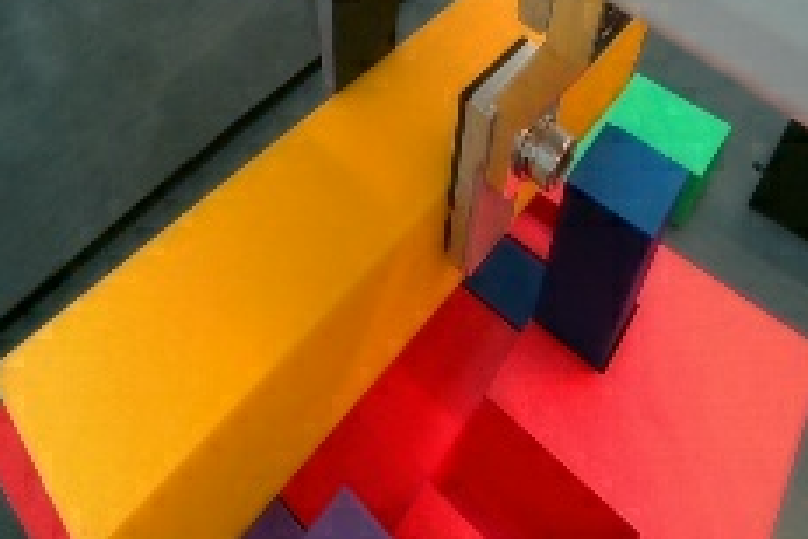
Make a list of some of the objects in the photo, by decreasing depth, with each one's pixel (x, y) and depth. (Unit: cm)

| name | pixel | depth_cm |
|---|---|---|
| green block | [680, 131] | 31.4 |
| dark blue block | [508, 281] | 24.1 |
| dark blue block | [617, 204] | 17.3 |

